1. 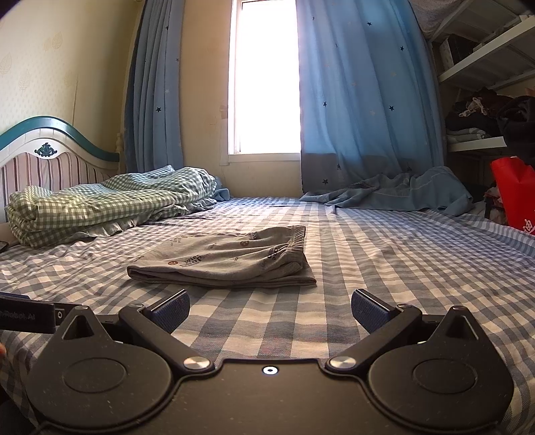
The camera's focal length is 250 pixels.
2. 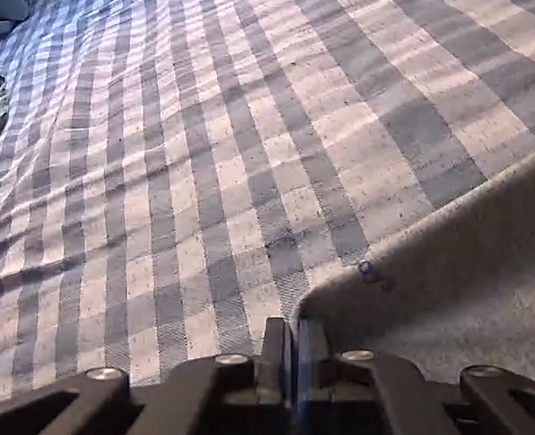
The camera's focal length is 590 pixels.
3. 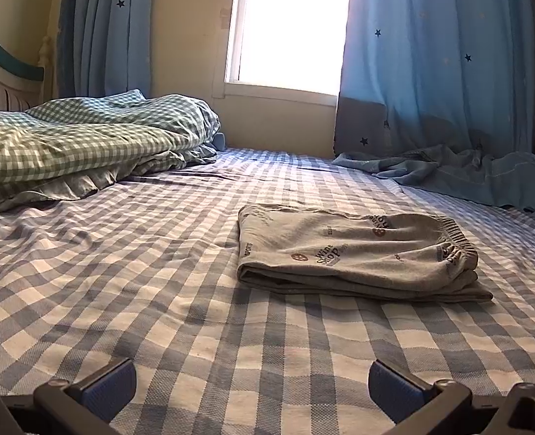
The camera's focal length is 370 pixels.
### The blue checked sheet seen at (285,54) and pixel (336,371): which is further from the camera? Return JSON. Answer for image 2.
{"estimate": "blue checked sheet seen at (285,54)"}

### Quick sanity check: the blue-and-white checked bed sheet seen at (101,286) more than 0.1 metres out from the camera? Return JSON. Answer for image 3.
{"estimate": true}

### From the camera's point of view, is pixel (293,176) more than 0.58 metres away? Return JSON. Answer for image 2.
{"estimate": false}

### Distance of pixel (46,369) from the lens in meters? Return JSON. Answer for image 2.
{"estimate_m": 0.276}

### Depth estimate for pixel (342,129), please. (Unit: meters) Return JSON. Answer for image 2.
{"estimate_m": 0.316}

